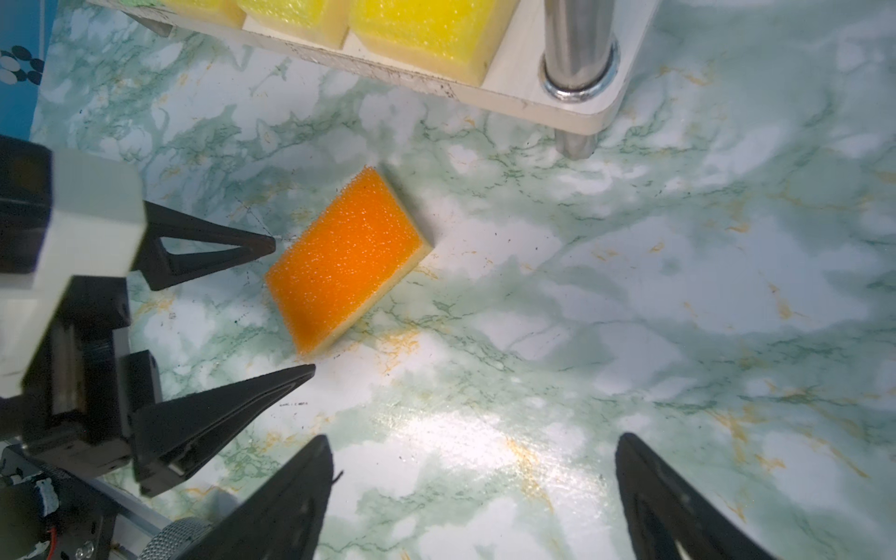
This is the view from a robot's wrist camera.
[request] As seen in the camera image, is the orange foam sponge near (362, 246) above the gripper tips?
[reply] Yep.
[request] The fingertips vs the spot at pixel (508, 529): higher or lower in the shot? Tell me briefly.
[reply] In the shot, the fingertips appear higher than the spot at pixel (508, 529).
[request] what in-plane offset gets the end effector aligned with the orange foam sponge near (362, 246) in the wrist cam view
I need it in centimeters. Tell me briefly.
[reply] Roughly 7.2cm to the left and 0.7cm up.
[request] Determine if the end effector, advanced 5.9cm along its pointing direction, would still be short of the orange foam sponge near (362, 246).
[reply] yep
